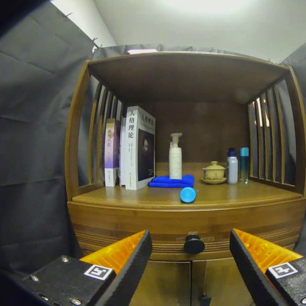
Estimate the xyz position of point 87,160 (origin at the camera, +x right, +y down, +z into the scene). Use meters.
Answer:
(-0.183, 0.021, 0.440)

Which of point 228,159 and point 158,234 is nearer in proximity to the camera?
point 158,234

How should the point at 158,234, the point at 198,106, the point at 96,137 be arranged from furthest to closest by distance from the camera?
the point at 198,106 > the point at 96,137 > the point at 158,234

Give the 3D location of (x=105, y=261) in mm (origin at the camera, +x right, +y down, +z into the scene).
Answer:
(-38, 83, 88)

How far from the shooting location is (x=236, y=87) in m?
0.48

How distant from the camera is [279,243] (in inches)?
9.16

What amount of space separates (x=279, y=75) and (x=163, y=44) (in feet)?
4.71

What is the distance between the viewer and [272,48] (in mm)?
1102

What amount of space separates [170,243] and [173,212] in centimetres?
7.9

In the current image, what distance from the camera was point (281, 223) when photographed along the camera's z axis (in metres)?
0.24

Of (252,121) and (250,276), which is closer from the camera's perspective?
(250,276)

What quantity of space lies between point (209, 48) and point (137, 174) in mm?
1591

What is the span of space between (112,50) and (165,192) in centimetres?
160.1

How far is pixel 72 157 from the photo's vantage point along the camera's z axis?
0.35m

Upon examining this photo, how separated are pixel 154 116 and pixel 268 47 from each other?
1.74m

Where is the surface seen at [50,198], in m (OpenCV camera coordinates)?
(-0.621, 0.279, 0.799)

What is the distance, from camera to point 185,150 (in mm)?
673

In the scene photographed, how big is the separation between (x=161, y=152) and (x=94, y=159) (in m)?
0.29

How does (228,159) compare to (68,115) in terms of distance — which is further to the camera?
(68,115)

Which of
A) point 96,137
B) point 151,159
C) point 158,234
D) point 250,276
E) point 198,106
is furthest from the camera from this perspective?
point 198,106

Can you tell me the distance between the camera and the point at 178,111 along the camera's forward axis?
2.249 feet

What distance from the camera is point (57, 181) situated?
0.86 m

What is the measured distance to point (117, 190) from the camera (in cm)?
45.4
